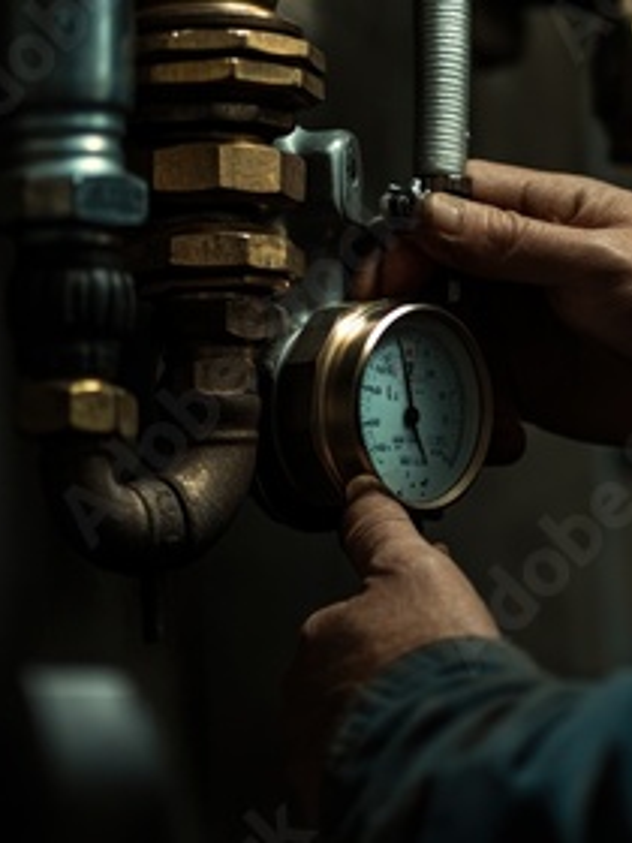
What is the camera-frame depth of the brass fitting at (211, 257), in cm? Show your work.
Opposite edges: (141, 247), (302, 256)
Actual size across the line of sight: about 4.5 cm
Apparent size = sqrt((302 - 141)^2 + (256 - 247)^2) = 161 px
Focal length: about 3700 px
Distance from the camera = focal length * actual size / apparent size = 3700 * 4.5 / 161 = 103.4 cm
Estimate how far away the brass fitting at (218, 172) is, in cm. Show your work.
Opposite edges: (150, 164), (305, 176)
Actual size across the line of sight: about 4.3 cm
Apparent size = sqrt((305 - 150)^2 + (176 - 164)^2) = 155 px
Distance from the camera = focal length * actual size / apparent size = 3700 * 4.3 / 155 = 102.6 cm
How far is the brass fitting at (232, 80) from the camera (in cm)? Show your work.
Opposite edges: (142, 74), (324, 87)
Actual size across the line of sight: about 5.0 cm
Apparent size = sqrt((324 - 142)^2 + (87 - 74)^2) = 182 px
Distance from the camera = focal length * actual size / apparent size = 3700 * 5.0 / 182 = 101.6 cm
